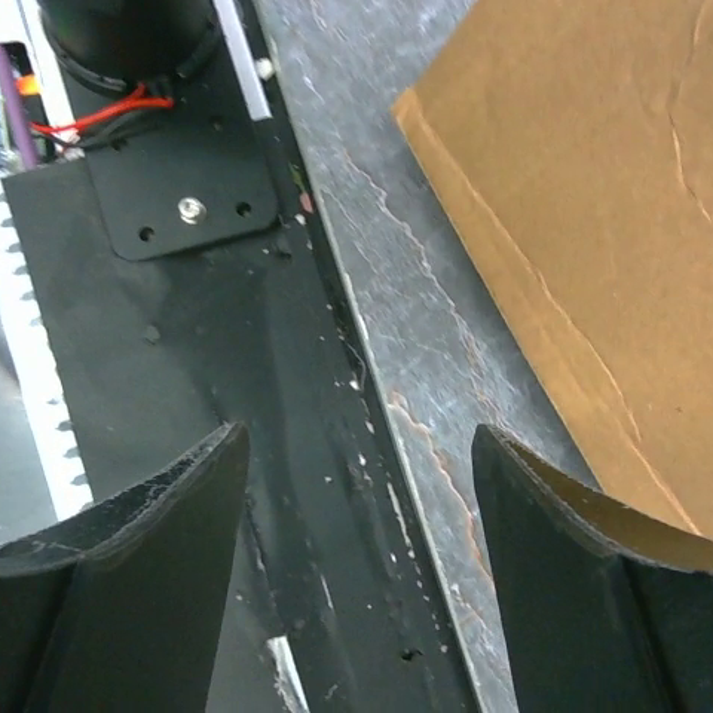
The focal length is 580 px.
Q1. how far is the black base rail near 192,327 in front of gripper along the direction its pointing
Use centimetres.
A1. about 8.5cm

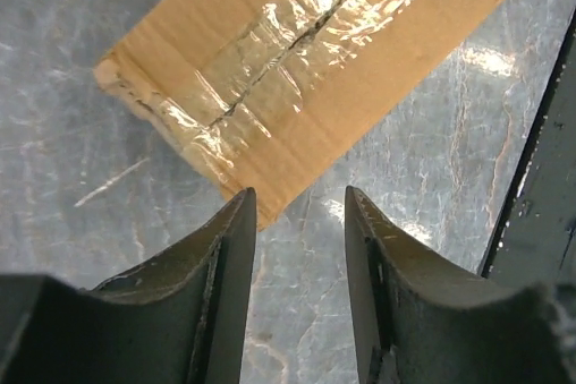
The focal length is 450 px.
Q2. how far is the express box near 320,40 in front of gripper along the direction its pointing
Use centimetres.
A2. about 9.0cm

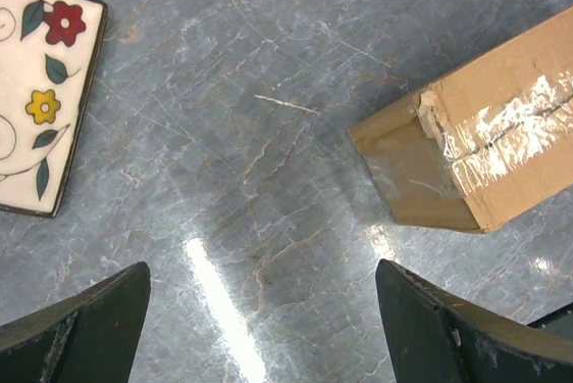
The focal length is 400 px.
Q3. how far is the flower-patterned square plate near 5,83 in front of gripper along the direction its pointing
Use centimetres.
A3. about 25.7cm

